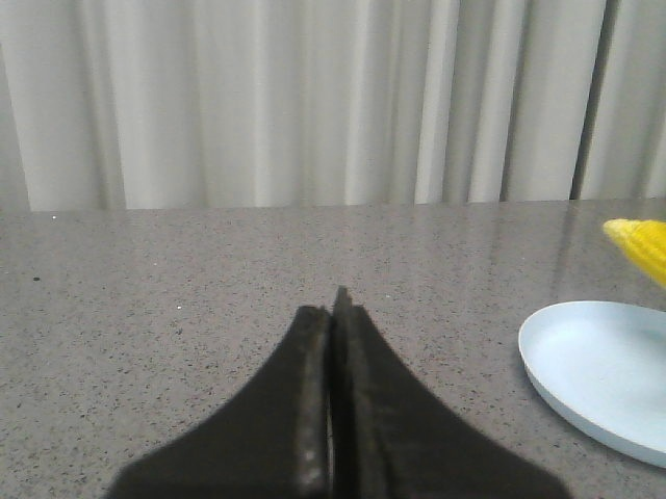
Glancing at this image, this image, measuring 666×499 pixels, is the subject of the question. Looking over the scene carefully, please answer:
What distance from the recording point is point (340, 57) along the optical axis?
0.698m

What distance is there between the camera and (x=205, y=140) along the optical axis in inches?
28.43

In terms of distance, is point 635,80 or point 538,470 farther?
point 635,80

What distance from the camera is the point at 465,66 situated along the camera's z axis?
73.0cm

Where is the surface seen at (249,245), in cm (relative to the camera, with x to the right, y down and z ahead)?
(-10.2, 2.3, 61.5)

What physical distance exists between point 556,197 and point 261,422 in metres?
0.818

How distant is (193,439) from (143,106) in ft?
2.207

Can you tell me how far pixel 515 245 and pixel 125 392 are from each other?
46.3 cm

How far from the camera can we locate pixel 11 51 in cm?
63.2

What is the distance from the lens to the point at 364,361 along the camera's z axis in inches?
3.57

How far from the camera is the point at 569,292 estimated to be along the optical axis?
518 mm

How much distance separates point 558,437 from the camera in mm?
333

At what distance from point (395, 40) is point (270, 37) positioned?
0.173m

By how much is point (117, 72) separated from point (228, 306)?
1.222 feet

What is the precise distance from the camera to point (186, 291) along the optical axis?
1.663 feet

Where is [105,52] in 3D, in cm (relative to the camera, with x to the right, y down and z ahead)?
(-29.2, -22.3, 65.9)

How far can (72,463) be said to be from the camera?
30.9 centimetres

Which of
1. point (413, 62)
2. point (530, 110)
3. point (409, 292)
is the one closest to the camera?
point (409, 292)

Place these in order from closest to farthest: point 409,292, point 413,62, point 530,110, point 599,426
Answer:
point 599,426 < point 409,292 < point 413,62 < point 530,110

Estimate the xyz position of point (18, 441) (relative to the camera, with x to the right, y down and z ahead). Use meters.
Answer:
(-0.199, 0.136, 0.324)

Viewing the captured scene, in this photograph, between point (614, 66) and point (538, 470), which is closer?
point (538, 470)

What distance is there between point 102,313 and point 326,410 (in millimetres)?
441

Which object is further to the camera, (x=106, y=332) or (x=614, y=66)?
(x=614, y=66)
